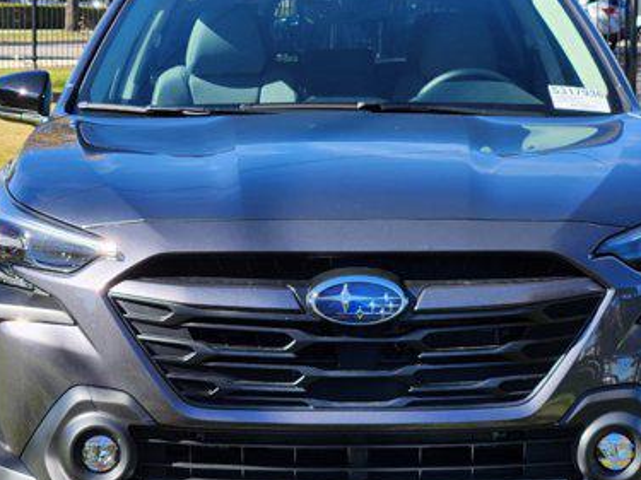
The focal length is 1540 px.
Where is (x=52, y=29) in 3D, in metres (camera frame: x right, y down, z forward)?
(-5.56, -4.36, 32.06)

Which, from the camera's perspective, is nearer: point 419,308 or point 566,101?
point 419,308

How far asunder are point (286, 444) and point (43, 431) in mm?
570

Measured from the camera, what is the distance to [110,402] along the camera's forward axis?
136 inches

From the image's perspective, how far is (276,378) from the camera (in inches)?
136

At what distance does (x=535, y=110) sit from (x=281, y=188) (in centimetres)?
125

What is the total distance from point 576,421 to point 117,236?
111 cm

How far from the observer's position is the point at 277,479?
3.47 metres

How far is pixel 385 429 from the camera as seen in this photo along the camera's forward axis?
3391 millimetres

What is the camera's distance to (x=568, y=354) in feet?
11.3

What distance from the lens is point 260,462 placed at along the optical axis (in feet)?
11.4

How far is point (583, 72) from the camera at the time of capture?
4851mm

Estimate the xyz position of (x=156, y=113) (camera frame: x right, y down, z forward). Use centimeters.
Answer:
(-48, -37, 448)

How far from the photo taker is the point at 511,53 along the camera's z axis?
16.3 ft

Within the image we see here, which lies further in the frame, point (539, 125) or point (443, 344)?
point (539, 125)

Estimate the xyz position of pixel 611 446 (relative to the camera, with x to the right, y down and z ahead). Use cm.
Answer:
(66, 47, 349)

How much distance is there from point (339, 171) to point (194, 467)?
782 mm

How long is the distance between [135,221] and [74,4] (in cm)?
3288

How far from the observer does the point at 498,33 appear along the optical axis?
502cm

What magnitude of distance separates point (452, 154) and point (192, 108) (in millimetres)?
983
